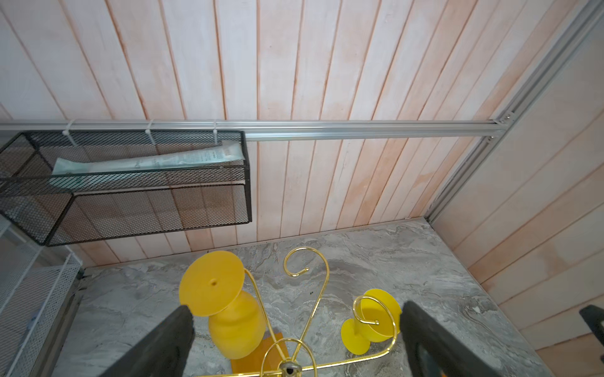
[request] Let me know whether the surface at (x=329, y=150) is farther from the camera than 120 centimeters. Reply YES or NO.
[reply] NO.
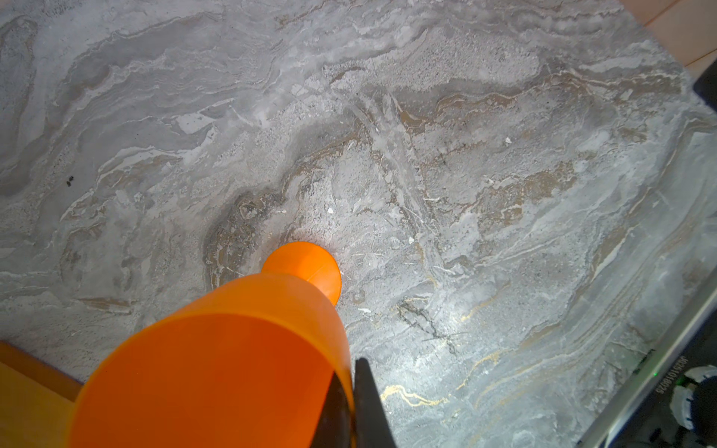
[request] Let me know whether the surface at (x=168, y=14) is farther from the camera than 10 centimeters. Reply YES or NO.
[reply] YES.
